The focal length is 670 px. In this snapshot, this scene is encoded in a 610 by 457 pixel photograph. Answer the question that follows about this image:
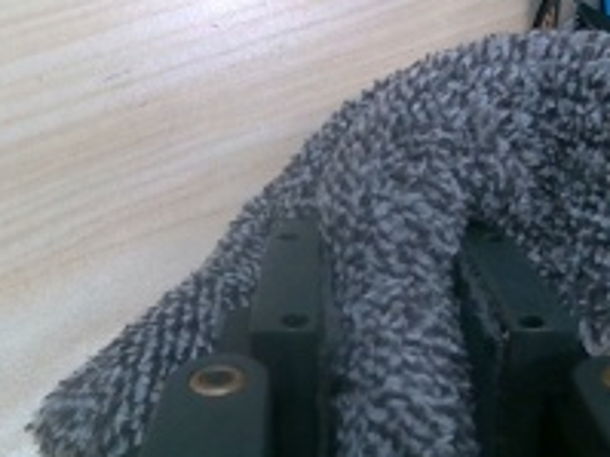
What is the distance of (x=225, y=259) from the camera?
10.5cm

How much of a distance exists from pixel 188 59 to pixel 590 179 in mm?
105

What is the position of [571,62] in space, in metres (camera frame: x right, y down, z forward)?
(0.041, -0.025, 0.101)

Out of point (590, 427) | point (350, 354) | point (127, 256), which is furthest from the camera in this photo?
point (127, 256)

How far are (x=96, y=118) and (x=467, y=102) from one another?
9.0 cm

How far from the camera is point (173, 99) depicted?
0.159 meters

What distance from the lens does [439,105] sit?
105 mm

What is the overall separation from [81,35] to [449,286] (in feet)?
0.401

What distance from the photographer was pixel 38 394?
4.89 inches

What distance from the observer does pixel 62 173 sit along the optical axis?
14.8cm

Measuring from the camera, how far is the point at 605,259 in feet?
0.303

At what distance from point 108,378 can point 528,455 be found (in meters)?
0.057

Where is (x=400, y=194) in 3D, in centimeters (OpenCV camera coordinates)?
(1.4, -0.5, 9.8)

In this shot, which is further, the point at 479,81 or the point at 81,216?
the point at 81,216

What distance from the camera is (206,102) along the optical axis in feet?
0.523

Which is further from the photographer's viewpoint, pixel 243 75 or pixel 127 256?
pixel 243 75

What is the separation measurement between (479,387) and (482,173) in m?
0.035

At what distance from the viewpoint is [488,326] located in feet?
0.253

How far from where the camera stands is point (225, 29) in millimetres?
171

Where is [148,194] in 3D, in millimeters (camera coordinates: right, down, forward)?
(-34, -7, 146)

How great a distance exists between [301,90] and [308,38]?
0.017m

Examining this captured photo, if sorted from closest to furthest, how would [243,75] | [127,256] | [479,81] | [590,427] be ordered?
[590,427] < [479,81] < [127,256] < [243,75]

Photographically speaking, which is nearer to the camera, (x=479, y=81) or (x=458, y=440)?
(x=458, y=440)
